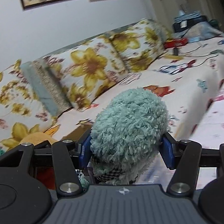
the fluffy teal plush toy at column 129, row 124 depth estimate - 108 mm
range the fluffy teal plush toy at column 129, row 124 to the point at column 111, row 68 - 1072 mm
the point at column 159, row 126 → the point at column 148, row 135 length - 11 mm
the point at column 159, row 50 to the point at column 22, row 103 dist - 1131 mm
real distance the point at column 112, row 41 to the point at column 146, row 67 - 307 mm
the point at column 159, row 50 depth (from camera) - 1461 mm
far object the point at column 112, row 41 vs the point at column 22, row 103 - the point at column 112, row 41
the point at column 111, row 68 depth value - 1143 mm
